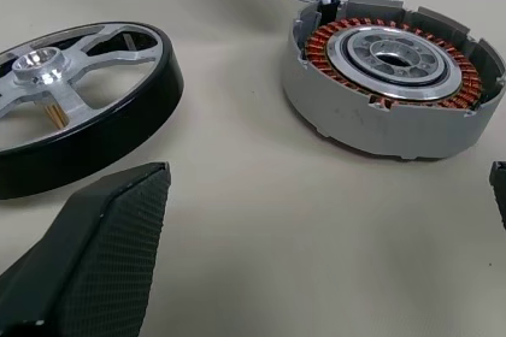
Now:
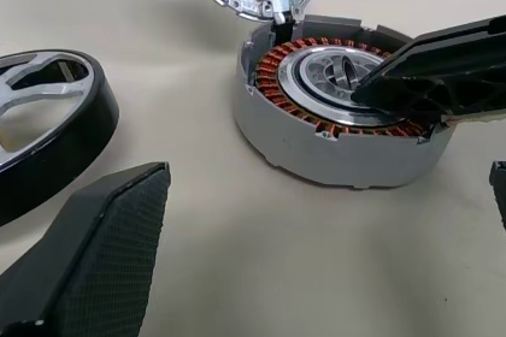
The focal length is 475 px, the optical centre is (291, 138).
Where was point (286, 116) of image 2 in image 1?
[340, 87]
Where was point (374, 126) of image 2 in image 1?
[420, 100]
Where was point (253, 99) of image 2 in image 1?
[307, 72]
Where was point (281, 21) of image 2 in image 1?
[327, 1]
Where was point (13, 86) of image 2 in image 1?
[88, 52]
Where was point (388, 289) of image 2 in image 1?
[436, 250]
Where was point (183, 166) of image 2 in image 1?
[235, 138]
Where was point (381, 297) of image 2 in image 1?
[430, 257]
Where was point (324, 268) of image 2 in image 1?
[375, 229]
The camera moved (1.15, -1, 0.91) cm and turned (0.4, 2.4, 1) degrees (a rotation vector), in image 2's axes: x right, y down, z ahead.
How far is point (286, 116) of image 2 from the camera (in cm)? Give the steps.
Match in image 1: (340, 87)
Lens distortion: small
Without the rotation = (340, 87) rotated by (-0.4, -2.4, -1) degrees = (319, 90)
Parallax in x = 319 - 286 = 33 px
Pixels from centre = 319 - 291 = 28 px
Depth = (focal length * move right - pixels from centre * move ahead) / parallax = (475 * 1.15 - 28 * 0.91) / 33 = (546.25 - 25.48) / 33 = 520.77 / 33 = 15.8 cm
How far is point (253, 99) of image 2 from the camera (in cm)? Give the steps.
Match in image 1: (307, 72)
Lens distortion: small
Without the rotation = (307, 72) rotated by (-0.4, -2.4, -1) degrees = (286, 75)
Parallax in x = 286 - 253 = 33 px
Pixels from centre = 286 - 291 = -5 px
Depth = (focal length * move right - pixels from centre * move ahead) / parallax = (475 * 1.15 - (-5) * 0.91) / 33 = (546.25 - (-4.55)) / 33 = 550.8 / 33 = 16.7 cm
